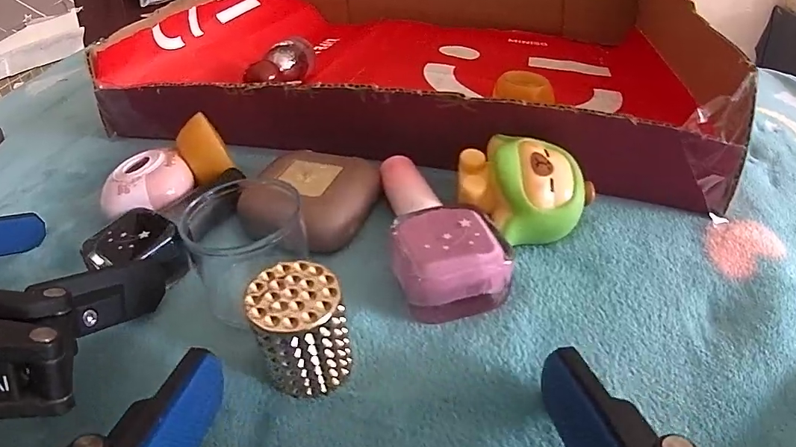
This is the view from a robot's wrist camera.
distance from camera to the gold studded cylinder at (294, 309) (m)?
0.110 m
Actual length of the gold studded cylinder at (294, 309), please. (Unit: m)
0.038 m
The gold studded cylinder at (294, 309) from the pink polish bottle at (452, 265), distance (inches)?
2.0 in
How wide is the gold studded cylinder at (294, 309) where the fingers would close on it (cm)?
2.3 cm
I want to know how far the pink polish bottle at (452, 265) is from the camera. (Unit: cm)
13.6 cm
